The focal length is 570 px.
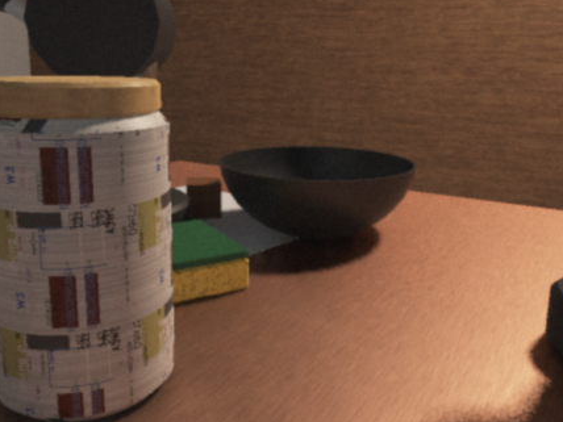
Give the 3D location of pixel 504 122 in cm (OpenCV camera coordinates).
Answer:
(108.1, -42.9, 272.9)

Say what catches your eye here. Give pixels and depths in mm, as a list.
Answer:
- jar [74,241]: 240 mm
- bowl [317,199]: 471 mm
- sponge [205,262]: 393 mm

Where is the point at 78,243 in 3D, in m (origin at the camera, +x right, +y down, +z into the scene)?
(-0.085, 0.013, 0.241)

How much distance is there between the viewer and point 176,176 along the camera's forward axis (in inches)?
31.40

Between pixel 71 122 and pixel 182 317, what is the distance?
0.176 meters

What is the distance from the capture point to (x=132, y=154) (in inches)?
9.64

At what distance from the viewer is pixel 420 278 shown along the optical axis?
443 millimetres

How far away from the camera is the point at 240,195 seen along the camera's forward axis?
20.08 inches

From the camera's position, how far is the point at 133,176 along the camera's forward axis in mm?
248

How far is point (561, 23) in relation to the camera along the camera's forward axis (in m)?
2.520

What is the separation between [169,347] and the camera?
0.957 feet

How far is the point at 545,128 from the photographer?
2653mm
